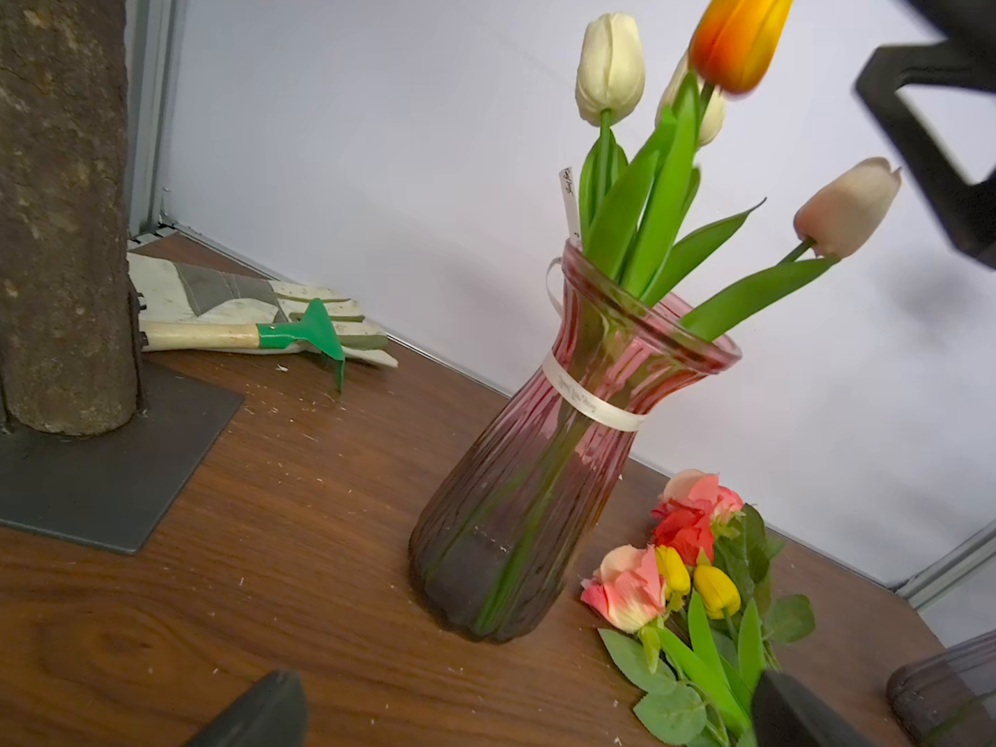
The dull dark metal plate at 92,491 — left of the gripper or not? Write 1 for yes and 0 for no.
1
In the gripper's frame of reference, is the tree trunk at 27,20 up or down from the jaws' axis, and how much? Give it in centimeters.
up: 13.0 cm
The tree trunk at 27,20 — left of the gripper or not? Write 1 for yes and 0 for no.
1
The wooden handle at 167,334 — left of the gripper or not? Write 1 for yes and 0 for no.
1
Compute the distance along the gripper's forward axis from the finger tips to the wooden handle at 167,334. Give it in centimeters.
26.3 cm
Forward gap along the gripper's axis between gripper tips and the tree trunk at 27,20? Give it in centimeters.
14.7 cm
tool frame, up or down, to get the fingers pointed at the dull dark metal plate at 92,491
down
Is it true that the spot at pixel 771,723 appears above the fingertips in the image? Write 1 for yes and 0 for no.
0
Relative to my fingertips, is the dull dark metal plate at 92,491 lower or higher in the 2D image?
higher
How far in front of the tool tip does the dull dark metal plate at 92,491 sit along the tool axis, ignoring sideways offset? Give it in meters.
0.140 m
